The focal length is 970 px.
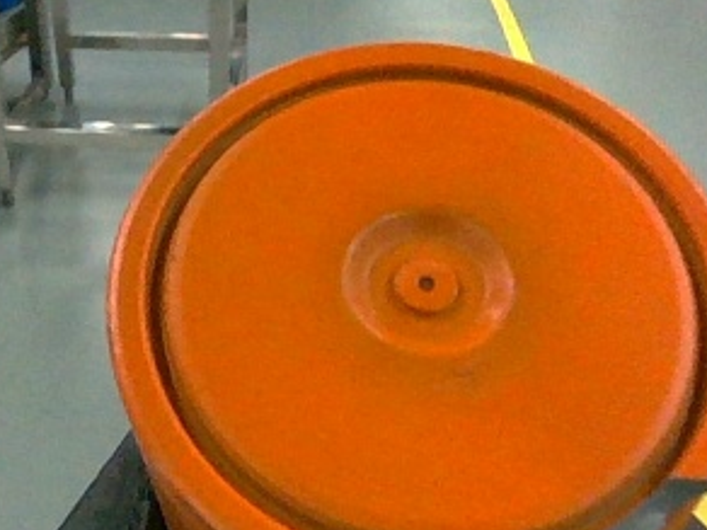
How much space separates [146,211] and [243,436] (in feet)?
0.063

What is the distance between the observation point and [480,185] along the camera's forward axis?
7.0 cm

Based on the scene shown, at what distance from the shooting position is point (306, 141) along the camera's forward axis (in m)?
0.071

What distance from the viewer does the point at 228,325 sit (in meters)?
0.065

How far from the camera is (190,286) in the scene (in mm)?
67

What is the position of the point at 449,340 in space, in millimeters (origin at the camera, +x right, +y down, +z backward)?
(6, 5, -66)

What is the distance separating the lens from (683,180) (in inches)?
2.91

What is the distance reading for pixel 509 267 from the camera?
6.8 centimetres

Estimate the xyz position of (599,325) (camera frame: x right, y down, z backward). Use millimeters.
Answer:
(16, 4, -67)

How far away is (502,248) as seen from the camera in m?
0.068

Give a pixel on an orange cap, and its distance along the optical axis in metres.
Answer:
(434,327), 0.067 metres

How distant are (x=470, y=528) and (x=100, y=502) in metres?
0.032

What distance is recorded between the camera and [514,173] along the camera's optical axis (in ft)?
0.232
